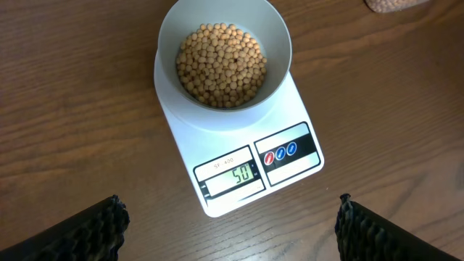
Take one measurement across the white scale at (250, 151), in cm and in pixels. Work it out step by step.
Physical size ≈ 15.0 cm
Edges: (175, 140), (297, 91)
Size in the image = √((297 − 175)² + (140 − 91)²) = 131 px
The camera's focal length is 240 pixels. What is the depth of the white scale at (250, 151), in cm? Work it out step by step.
Depth = focal length × physical size / size in the image = 240 × 15.0 / 131 = 27.5 cm
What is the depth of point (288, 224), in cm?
28.2
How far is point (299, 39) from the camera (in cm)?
30.9
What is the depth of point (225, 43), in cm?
24.5
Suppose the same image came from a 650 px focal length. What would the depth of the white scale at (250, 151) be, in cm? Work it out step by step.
Depth = focal length × physical size / size in the image = 650 × 15.0 / 131 = 74.4 cm
